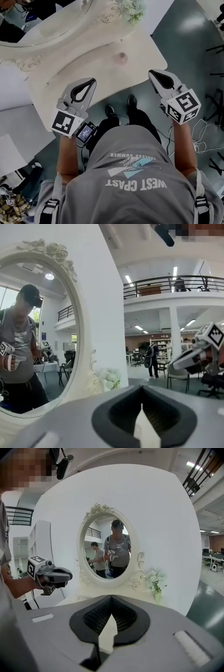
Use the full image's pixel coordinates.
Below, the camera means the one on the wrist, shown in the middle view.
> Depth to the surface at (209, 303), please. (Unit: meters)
1.671m
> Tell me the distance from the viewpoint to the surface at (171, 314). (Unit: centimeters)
226.9cm
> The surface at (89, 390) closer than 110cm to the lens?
yes
